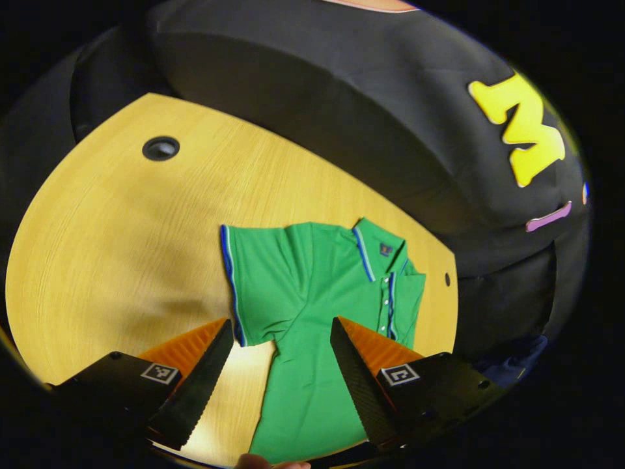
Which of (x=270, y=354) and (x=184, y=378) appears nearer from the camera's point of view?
(x=184, y=378)

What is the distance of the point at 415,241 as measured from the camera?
0.494 meters

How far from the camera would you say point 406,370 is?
0.218 feet

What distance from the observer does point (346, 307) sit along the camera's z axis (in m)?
0.281

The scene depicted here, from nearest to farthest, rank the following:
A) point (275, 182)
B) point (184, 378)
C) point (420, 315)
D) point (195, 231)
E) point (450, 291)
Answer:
point (184, 378), point (195, 231), point (275, 182), point (420, 315), point (450, 291)

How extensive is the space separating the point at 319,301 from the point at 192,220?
0.191 m

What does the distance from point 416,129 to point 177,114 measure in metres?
0.396

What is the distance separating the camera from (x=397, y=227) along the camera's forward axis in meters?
0.459

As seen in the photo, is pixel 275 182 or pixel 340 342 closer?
pixel 340 342

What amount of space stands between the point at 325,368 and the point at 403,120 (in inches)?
16.64

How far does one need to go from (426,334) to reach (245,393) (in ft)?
1.358

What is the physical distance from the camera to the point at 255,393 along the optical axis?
157 millimetres

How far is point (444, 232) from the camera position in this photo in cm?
57.0

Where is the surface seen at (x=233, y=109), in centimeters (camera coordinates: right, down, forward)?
(-12.9, -24.8, 28.1)

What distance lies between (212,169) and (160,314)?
20.8cm

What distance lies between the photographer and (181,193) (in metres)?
0.202

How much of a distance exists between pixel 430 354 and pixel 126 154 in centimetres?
72.7

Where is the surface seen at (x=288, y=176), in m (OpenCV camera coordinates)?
(-0.037, -0.103, 0.315)

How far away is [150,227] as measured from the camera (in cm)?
16.8

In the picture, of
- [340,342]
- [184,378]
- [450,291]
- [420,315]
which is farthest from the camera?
[450,291]

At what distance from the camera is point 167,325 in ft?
0.468

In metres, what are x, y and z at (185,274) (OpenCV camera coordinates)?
(-0.124, 0.045, 0.175)

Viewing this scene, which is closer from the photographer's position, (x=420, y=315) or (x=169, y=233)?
(x=169, y=233)
